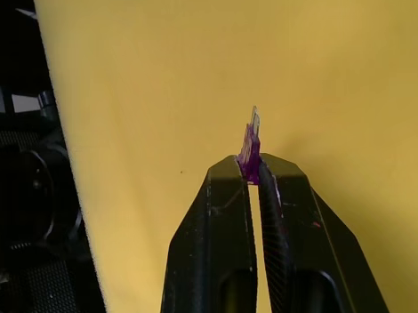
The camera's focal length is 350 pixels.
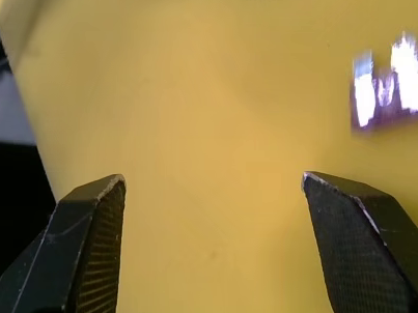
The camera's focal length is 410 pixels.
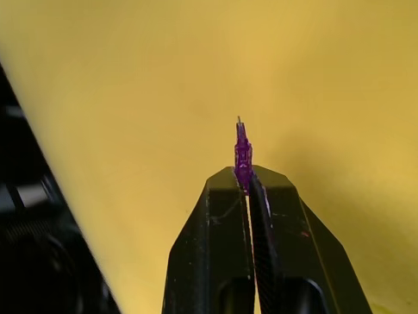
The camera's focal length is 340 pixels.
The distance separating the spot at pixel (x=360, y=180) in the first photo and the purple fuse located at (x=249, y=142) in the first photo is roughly 3.5 centimeters.
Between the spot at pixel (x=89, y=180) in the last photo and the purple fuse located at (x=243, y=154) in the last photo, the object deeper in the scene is the spot at pixel (x=89, y=180) in the last photo.
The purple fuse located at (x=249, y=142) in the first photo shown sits 9.9 centimeters from the camera.
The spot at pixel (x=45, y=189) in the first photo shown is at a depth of 29.4 centimeters.
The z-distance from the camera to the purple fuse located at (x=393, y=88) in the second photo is 10.0 centimeters.
